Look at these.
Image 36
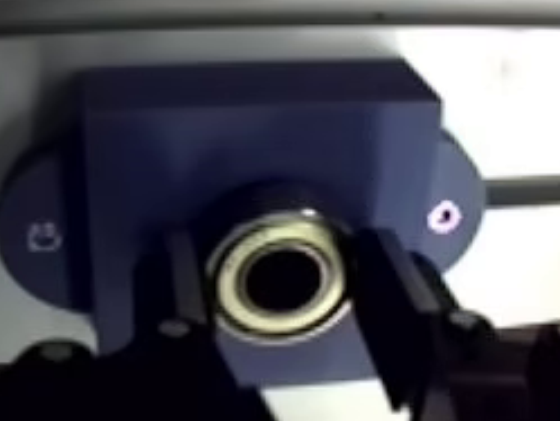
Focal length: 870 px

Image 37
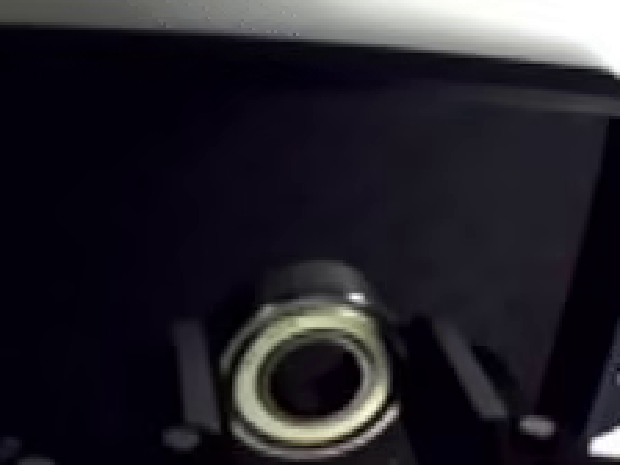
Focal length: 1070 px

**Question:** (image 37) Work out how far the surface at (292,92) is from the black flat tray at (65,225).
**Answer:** 2.2 inches

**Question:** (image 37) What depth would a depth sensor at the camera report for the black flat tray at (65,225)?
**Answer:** 8.6 inches

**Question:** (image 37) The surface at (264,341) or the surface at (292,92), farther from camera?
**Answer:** The surface at (292,92)

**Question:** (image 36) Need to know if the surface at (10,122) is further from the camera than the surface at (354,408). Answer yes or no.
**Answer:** No

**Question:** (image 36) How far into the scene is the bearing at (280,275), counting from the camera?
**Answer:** 7.2 inches

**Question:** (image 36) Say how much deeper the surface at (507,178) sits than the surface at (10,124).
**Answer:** 1.7 inches

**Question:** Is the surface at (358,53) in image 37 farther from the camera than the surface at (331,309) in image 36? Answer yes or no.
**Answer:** Yes

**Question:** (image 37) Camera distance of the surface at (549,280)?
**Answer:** 10.0 inches

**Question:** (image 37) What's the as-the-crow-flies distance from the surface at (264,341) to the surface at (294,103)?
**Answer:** 2.6 inches

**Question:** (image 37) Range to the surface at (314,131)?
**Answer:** 8.8 inches

